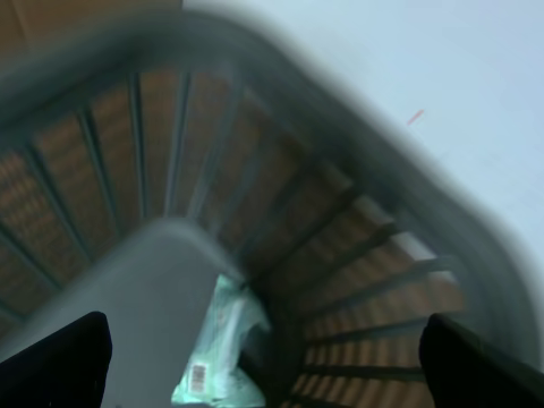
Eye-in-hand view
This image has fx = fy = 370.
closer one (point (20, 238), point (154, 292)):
point (20, 238)
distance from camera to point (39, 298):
12.7 inches
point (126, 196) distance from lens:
12.8 inches
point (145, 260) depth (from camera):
15.8 inches
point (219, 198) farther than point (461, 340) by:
11.3 inches
